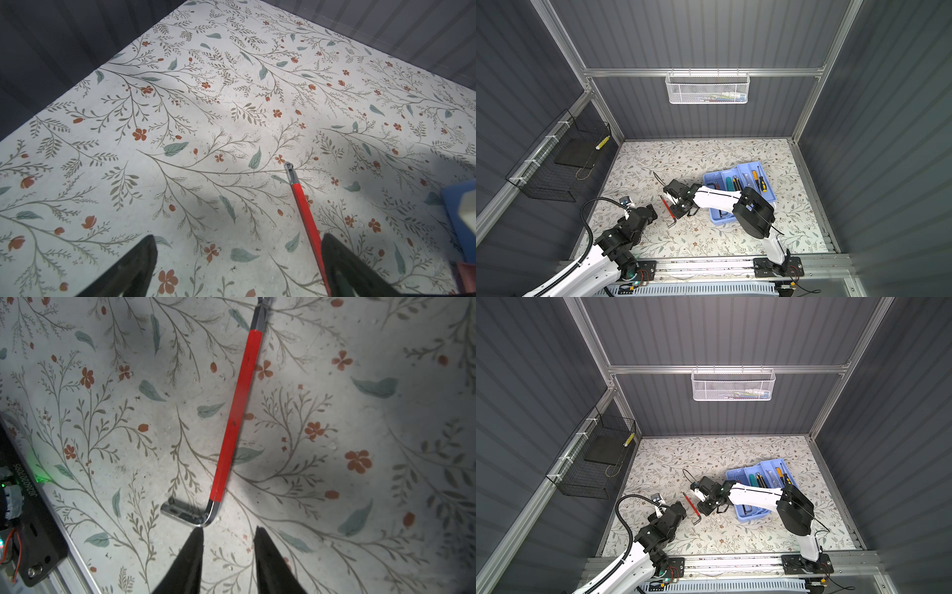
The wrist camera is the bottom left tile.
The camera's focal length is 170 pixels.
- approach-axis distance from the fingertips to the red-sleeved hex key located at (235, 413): 6.3 centimetres
